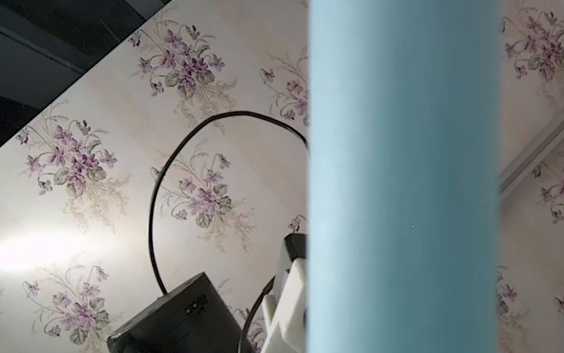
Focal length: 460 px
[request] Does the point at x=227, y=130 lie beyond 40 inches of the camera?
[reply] No.
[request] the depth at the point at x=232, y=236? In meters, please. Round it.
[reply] That's 0.75 meters.
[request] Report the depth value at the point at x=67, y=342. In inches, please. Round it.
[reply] 30 inches, roughly.
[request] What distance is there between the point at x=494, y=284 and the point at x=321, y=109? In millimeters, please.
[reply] roughly 32 millimeters
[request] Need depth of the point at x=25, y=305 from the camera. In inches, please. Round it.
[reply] Somewhere near 31 inches.
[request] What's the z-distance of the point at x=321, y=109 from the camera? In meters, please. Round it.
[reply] Around 0.06 meters.
